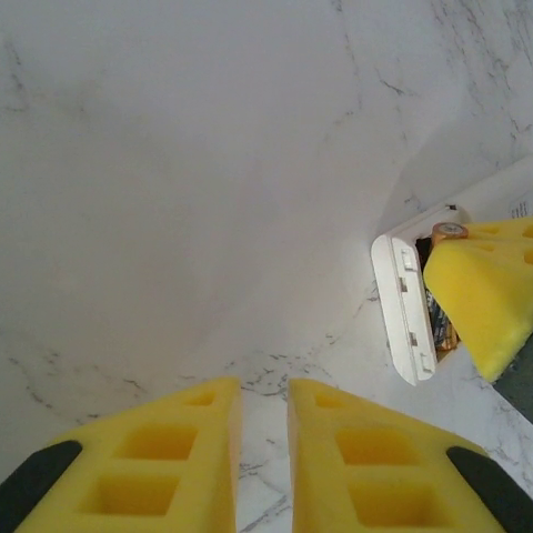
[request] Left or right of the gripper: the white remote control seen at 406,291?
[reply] right
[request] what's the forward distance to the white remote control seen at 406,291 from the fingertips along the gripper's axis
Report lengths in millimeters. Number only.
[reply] 54
